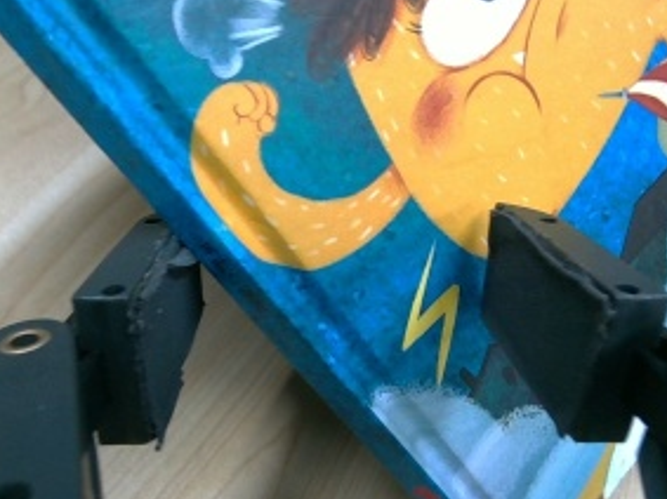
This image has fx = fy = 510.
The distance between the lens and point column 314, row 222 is 9.2 cm.
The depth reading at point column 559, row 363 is 7.8 cm.
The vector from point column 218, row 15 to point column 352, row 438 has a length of 11.0 cm.
